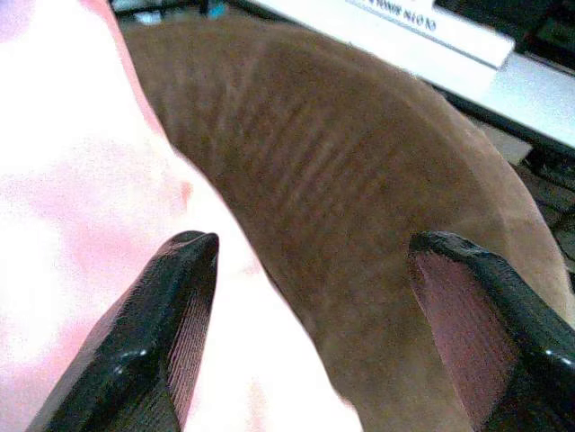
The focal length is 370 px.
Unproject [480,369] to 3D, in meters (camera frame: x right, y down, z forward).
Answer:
(0.038, 0.031, 0.071)

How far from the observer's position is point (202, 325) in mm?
83

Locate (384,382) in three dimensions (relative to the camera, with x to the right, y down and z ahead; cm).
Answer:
(9.8, 16.6, 35.5)

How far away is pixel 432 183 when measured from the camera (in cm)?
46.8

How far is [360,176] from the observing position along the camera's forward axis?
1.731 feet

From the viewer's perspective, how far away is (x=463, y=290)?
0.249ft

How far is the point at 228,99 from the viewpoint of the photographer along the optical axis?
0.631m

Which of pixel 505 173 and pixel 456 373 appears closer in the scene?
pixel 456 373

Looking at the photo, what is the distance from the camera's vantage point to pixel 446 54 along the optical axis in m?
0.823

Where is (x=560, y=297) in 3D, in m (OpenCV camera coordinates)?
(0.283, 0.087, 0.372)

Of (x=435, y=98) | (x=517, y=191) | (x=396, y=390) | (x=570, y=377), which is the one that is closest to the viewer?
(x=570, y=377)

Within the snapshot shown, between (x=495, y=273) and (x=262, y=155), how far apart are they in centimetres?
56.7

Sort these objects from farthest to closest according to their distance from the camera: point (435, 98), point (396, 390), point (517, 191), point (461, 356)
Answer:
point (435, 98), point (517, 191), point (396, 390), point (461, 356)

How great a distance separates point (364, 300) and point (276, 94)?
0.360 m

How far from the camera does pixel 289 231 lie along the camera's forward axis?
60.6 centimetres

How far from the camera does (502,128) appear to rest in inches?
24.84

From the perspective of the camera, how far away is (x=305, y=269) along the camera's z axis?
0.591 m

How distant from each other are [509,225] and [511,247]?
0.105ft

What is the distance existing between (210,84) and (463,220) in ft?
1.496

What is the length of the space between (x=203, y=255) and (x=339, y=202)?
18.46 inches

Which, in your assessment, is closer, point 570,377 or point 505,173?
point 570,377

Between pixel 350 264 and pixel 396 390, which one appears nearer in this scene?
pixel 396 390

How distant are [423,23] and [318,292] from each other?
0.738 meters
